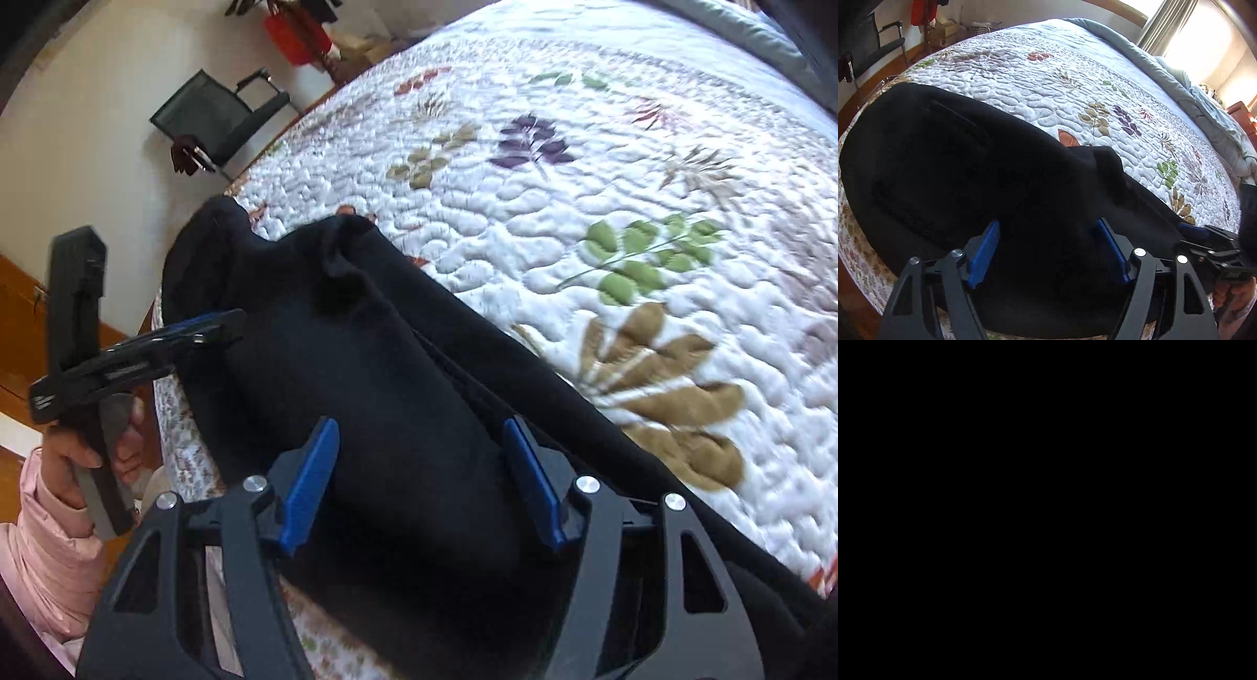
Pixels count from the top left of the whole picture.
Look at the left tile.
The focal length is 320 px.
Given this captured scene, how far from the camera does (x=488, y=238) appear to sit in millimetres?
186

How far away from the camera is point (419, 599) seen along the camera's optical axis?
0.359 feet

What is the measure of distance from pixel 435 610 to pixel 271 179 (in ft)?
1.679

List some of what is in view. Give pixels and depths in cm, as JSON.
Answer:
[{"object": "black chair", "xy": [220, 117], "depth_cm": 110.3}]

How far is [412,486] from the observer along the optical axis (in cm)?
12.3

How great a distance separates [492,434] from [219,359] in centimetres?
20.0

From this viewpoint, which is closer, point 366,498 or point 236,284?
point 366,498

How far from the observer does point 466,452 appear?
127mm

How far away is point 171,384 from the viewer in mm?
292

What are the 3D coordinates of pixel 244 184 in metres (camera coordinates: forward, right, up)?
(0.452, -0.310, 0.282)

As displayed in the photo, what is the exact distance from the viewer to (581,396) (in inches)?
4.87

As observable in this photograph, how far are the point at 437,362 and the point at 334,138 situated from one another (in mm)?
371

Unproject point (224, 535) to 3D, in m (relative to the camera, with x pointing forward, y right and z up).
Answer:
(0.053, -0.045, -0.043)

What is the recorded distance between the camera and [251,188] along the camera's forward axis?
1.366 ft

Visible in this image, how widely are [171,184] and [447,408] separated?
6.538ft

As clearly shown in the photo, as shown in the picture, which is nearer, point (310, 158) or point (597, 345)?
point (597, 345)

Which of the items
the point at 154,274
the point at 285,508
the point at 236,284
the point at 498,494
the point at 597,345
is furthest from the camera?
the point at 154,274

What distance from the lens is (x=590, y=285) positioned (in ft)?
0.487
